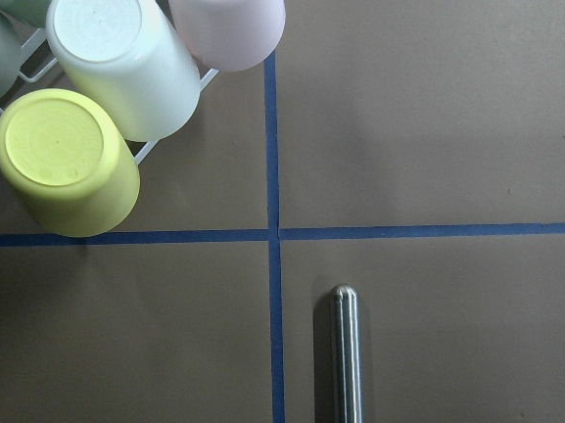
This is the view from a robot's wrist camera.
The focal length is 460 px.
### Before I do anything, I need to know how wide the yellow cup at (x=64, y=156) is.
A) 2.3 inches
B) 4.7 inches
A

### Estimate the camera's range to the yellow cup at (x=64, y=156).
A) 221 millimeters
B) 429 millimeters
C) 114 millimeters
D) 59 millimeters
A

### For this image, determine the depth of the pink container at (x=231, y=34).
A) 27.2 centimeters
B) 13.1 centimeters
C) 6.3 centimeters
A

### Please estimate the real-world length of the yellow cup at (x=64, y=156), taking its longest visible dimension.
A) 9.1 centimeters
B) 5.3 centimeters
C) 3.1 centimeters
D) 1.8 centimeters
A

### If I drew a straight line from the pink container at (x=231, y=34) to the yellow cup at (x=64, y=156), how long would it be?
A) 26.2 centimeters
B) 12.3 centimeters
B

